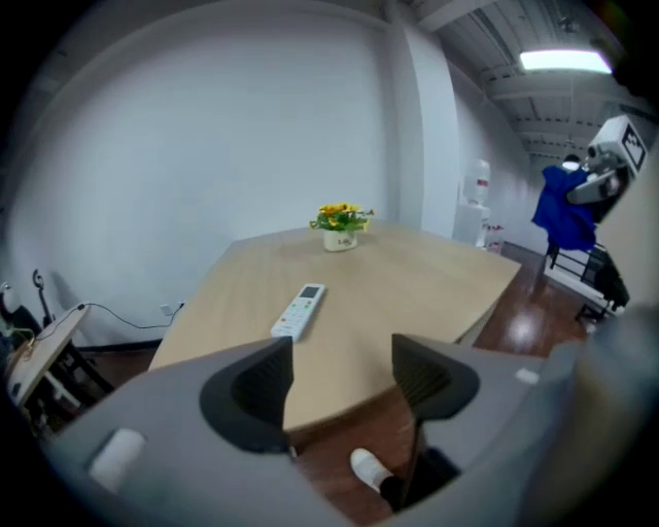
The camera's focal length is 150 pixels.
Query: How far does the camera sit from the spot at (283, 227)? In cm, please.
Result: 91.0 cm
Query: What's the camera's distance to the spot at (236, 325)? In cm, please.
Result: 23.2 cm
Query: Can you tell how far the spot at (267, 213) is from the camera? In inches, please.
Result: 33.3 in
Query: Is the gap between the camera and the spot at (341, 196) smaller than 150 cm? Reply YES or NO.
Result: YES
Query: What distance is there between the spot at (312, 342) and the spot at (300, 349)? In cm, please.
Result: 1.9 cm
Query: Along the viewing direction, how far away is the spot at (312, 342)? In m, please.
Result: 0.199 m
